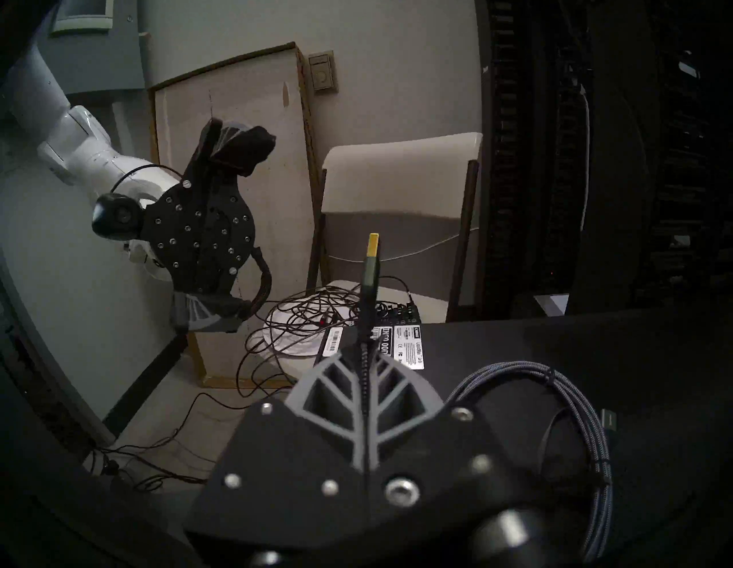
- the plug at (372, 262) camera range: 119 millimetres
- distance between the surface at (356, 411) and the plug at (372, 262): 61 millimetres
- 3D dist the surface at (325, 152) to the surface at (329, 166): 183 millimetres
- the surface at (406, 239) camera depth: 1148 millimetres
